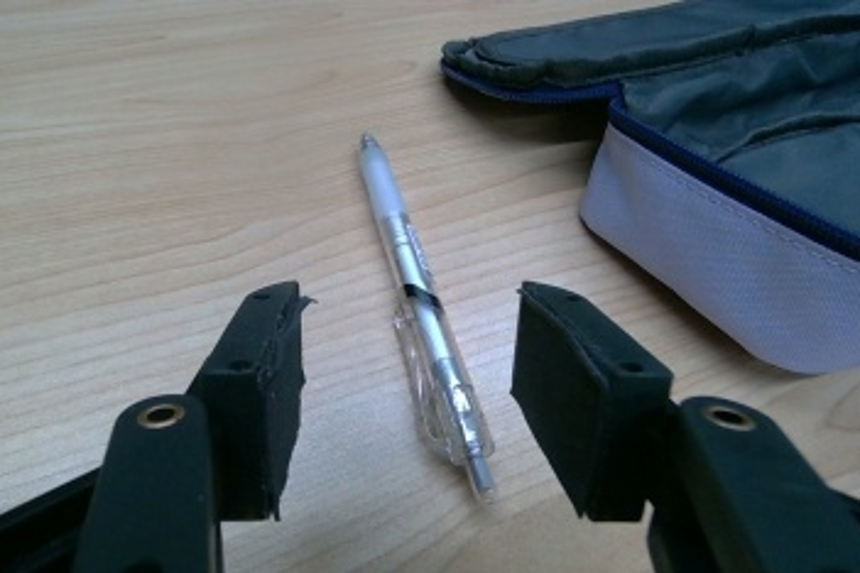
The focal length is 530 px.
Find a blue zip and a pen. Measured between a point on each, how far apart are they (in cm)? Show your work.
Blue zip: at (844, 241), depth ~ 12.6 cm
Pen: at (456, 434), depth ~ 13.3 cm
Gap in the image plane ~ 10.3 cm
Depth gap = 13.3 - 12.6 = 0.7 cm
Distance = sqrt(gap in the image plane**2 + depth gap**2) = sqrt(10.3**2 + 0.7**2) = 10.3 cm
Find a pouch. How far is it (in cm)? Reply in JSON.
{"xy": [731, 192], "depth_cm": 14.6}
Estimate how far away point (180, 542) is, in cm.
5.0
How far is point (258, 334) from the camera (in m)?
0.081
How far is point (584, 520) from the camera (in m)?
0.129
